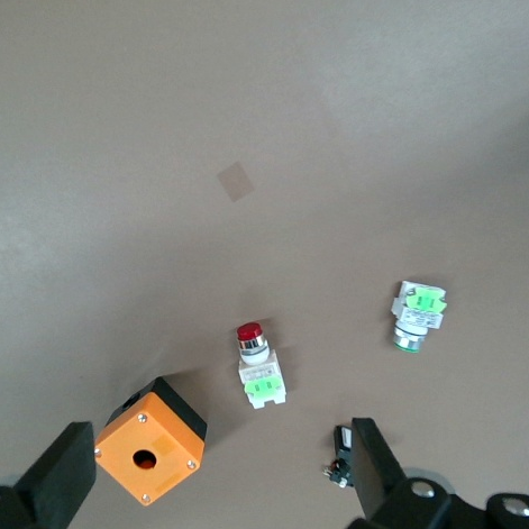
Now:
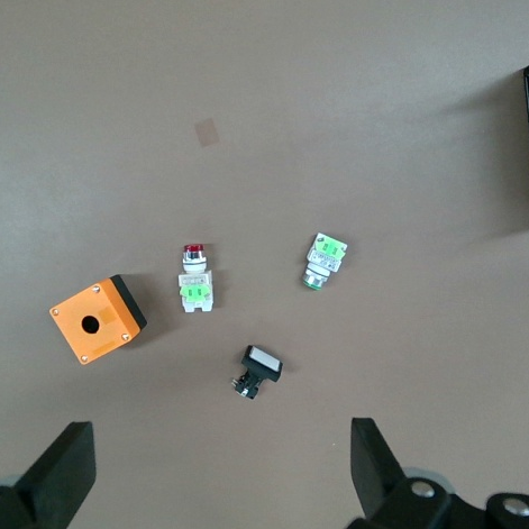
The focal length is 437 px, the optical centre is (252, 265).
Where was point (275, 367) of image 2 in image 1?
hidden
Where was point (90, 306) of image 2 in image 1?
[139, 438]
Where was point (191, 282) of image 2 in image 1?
[256, 376]
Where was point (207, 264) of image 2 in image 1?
[269, 347]
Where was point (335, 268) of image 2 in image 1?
[435, 325]
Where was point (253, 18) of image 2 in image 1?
[269, 15]
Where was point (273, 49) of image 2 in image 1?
[304, 53]
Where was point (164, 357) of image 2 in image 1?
[236, 458]
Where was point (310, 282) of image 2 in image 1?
[403, 345]
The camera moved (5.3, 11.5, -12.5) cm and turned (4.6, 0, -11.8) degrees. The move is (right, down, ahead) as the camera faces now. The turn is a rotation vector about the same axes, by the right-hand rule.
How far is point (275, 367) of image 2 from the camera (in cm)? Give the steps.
Match in image 1: hidden, so can't triangulate
Depth ≈ 54.0 cm
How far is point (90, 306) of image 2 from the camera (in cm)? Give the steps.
Match in image 1: (139, 438)
Lens distortion: small
With the camera's turn undone = (139, 438) rotated by (-4.6, 0, 11.8) degrees = (97, 452)
Disparity in y = 452 − 306 = 146 px
Pixels from centre = 452 − 265 = 187 px
Depth = (focal length × move down − pixels from centre × move ahead) ÷ disparity = (437 × 11.5 − 187 × (-12.5)) ÷ 146 = (5025.5 − (-2337.5)) ÷ 146 = 7363 ÷ 146 = 50.4 cm
